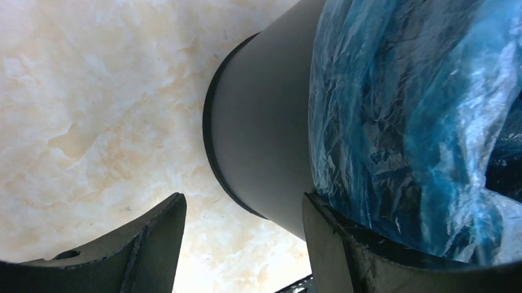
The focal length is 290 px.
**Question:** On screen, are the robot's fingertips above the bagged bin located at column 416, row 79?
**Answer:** No.

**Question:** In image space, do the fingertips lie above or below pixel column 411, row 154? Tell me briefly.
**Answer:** In the shot, the fingertips are below pixel column 411, row 154.

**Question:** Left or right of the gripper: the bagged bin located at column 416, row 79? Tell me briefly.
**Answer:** Right, no doubt.

